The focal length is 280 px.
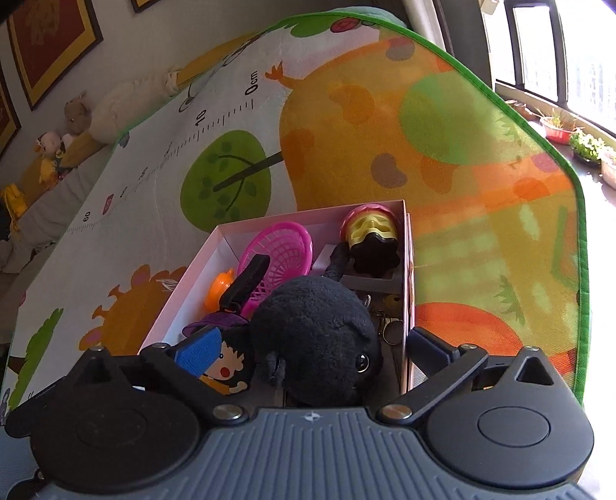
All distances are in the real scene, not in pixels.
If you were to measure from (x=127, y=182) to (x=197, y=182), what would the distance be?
13.40 inches

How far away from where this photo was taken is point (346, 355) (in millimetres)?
120

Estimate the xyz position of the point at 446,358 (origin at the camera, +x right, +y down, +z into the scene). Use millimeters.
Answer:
(47, 35, 88)

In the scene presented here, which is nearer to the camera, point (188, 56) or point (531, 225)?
point (531, 225)

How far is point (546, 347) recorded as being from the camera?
16.3 centimetres

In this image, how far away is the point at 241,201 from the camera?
34.4cm

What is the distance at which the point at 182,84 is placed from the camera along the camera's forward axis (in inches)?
29.01

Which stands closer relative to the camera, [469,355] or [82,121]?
[469,355]

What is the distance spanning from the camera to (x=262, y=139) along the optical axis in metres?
0.321

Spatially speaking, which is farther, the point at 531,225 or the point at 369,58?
the point at 369,58

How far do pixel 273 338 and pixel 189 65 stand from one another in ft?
3.357

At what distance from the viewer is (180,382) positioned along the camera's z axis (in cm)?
6.7

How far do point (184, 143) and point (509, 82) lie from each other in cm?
328.9

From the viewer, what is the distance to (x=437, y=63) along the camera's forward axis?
0.243m

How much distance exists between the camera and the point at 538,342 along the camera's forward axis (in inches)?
6.68

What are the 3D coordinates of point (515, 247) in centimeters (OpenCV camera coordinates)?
(19.7, -1.1, 22.7)

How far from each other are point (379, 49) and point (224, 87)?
9.74 inches

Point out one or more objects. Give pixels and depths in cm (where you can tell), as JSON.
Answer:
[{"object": "skull toy", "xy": [370, 231]}, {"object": "pink basket", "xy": [277, 254]}, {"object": "colourful play mat", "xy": [462, 154], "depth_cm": 25.5}, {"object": "black plush", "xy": [320, 339], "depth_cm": 12.1}]
